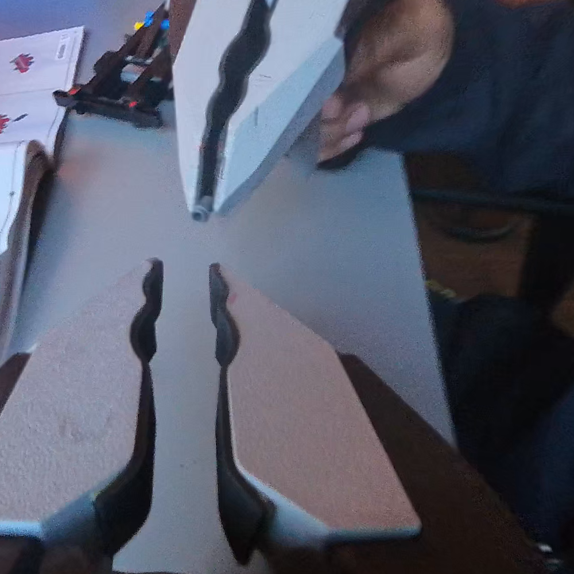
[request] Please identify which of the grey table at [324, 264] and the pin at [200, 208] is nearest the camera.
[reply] Going with the pin.
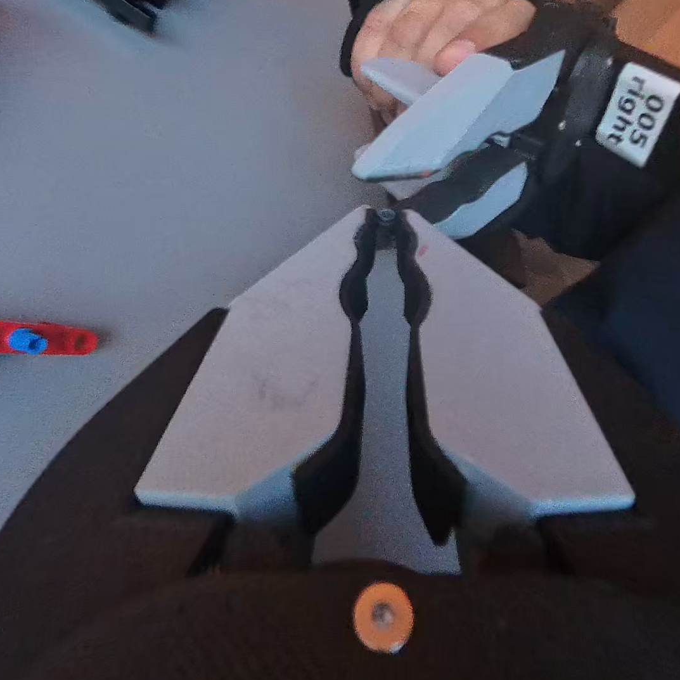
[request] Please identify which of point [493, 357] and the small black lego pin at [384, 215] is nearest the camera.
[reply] Going with point [493, 357].
